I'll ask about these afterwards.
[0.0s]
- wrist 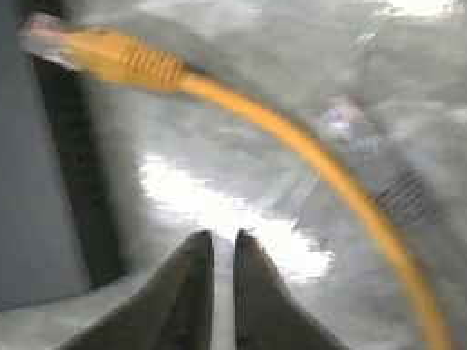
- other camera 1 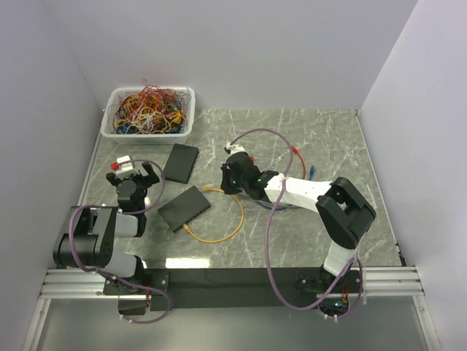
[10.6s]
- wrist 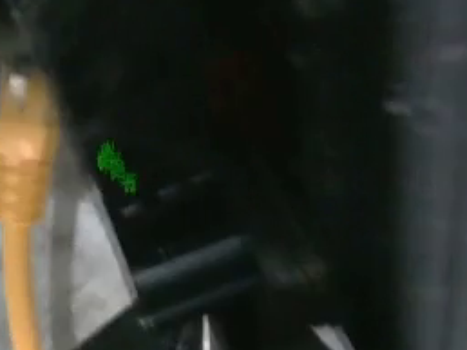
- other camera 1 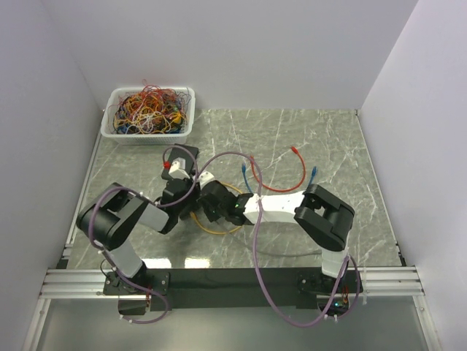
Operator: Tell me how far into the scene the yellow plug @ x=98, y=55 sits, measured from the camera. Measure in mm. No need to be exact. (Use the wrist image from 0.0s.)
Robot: about 197mm
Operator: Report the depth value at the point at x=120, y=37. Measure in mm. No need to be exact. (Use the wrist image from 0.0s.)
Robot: about 198mm
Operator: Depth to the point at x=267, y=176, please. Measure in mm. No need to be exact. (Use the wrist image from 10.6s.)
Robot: about 83mm
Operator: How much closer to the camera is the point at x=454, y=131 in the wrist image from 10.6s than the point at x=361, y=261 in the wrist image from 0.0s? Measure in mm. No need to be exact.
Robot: 157mm
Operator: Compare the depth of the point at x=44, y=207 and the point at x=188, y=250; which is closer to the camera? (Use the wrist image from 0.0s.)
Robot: the point at x=188, y=250
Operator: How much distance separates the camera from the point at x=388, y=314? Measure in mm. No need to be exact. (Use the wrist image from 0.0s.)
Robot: about 202mm
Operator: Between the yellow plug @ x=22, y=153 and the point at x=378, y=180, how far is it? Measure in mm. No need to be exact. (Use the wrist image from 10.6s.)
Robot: about 106mm
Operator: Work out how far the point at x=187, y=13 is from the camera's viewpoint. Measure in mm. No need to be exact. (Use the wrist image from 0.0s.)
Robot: about 215mm
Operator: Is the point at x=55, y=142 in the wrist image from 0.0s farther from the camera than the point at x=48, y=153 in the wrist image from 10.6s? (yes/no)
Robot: yes
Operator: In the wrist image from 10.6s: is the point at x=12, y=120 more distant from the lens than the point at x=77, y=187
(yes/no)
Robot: no
